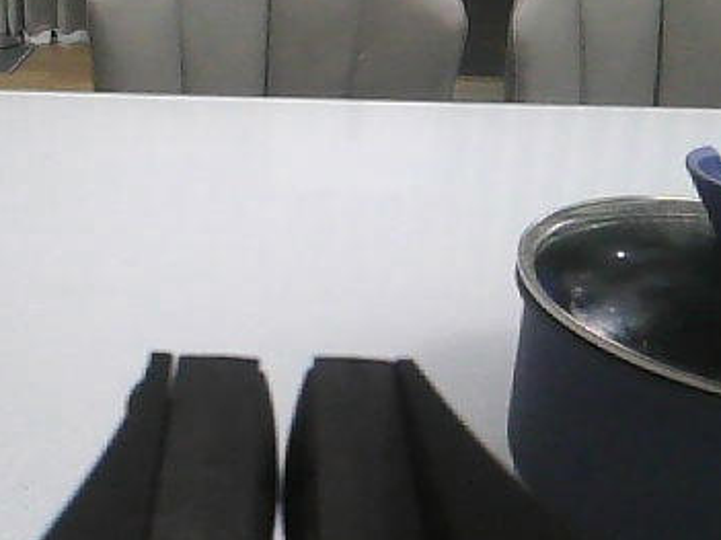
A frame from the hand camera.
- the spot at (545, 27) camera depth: 1260 mm.
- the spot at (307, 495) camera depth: 96 mm.
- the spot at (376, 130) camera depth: 835 mm.
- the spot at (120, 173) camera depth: 706 mm.
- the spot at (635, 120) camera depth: 904 mm.
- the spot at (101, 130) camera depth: 782 mm.
